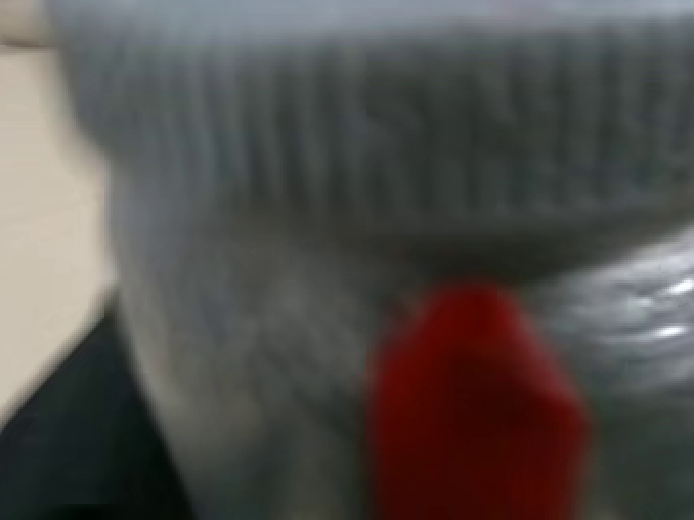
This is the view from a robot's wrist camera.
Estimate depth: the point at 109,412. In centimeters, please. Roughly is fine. Approximately 7 cm.
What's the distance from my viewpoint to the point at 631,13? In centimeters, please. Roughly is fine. About 5 cm.
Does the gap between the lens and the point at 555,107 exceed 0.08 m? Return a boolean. false
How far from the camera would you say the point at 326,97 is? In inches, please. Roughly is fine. It's 2 in away.
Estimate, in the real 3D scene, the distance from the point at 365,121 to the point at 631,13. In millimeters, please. 20 mm or so.
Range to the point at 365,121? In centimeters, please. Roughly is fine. 6 cm or so.
